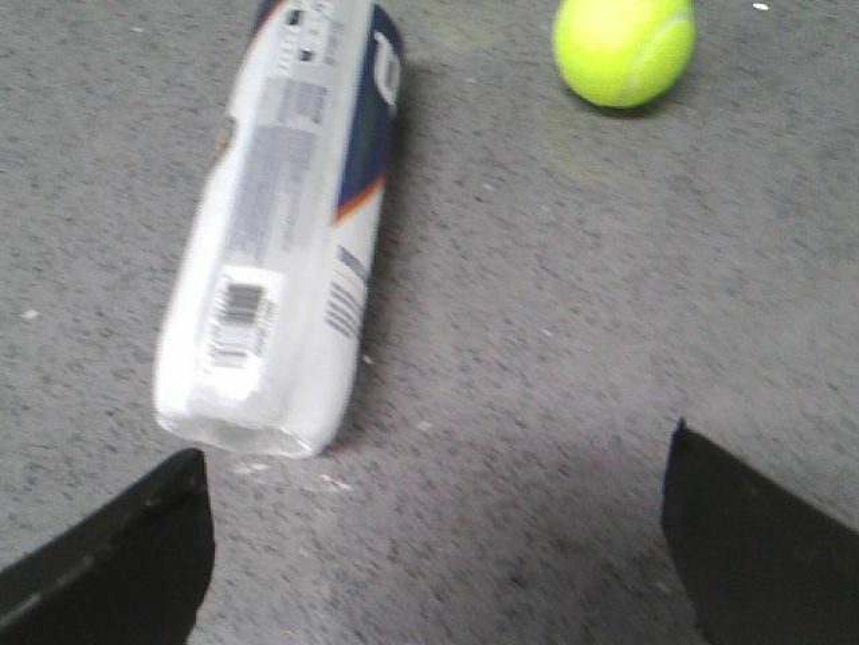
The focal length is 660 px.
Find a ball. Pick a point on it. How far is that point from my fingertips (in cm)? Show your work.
Where the fingertips would meet: pixel (442, 488), depth ≈ 11.7 cm
Ball: pixel (622, 50), depth ≈ 31.0 cm
Ahead = object depth - fingertip depth = 31.0 - 11.7 = 19.3 cm
Right of the fingertips ≈ 8.9 cm
Down from the fingertips ≈ -15.1 cm
Straight-line distance = sqrt(ahead^2 + right^2 + down^2) = sqrt(19.3^2 + 8.9^2 + (-15.1)^2) = 26.1 cm
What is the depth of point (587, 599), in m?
0.251
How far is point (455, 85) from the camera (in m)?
0.370
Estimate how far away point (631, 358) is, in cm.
29.3
